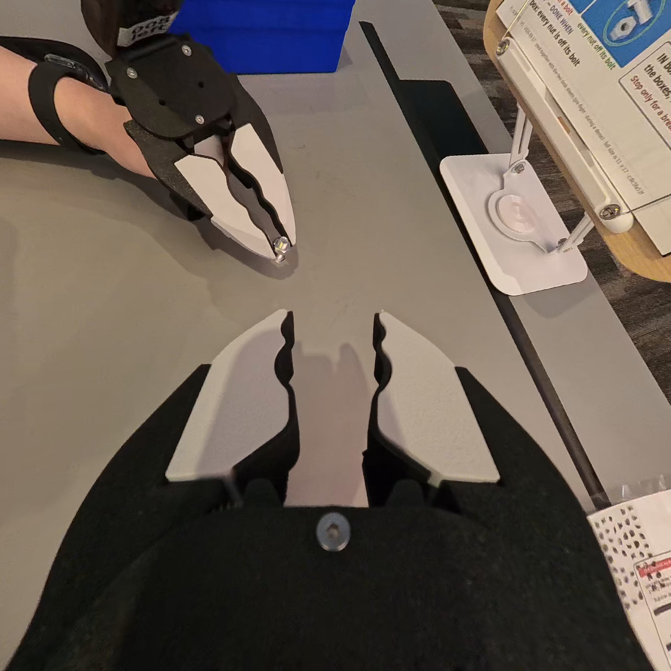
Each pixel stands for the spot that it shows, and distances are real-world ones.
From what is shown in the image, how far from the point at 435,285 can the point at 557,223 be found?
233mm

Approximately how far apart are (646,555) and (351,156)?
0.556 meters

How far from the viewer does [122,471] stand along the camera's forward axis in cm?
6.1

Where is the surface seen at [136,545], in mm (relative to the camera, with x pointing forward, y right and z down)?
(50, -35, 37)

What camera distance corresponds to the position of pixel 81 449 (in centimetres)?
22.4

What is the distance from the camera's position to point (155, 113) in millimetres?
188

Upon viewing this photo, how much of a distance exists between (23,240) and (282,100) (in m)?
0.342

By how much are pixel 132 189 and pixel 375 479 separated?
0.386 metres

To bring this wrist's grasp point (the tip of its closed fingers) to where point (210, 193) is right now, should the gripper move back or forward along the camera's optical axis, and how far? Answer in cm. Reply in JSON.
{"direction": "forward", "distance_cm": 6.7}

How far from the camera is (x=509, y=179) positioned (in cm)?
41.4

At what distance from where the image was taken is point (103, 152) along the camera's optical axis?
0.881 feet

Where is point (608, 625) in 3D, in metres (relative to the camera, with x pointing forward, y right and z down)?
(0.042, 0.041, 0.044)

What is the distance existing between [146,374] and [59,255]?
14.5 centimetres

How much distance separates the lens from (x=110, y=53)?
0.180m

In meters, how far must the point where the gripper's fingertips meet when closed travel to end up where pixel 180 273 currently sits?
0.216

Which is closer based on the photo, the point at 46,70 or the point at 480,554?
the point at 480,554

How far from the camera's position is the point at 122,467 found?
6.2 centimetres

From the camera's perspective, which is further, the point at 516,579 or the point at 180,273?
the point at 180,273

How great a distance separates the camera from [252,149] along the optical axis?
219mm

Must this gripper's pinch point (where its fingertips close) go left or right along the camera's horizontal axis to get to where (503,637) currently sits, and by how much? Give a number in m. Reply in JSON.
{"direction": "right", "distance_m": 0.024}

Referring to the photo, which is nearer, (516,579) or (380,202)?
(516,579)

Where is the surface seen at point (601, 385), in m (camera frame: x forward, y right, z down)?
(0.343, 0.324, 0.061)

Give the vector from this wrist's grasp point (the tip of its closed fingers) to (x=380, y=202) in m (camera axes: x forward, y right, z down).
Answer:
(0.220, 0.059, -0.162)

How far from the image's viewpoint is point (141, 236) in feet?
0.941

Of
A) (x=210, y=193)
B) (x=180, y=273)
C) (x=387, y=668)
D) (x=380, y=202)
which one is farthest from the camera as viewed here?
(x=380, y=202)

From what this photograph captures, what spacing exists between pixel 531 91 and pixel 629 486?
1.358ft

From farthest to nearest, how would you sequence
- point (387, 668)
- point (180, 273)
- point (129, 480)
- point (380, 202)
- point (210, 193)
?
point (380, 202) > point (180, 273) > point (210, 193) > point (129, 480) > point (387, 668)
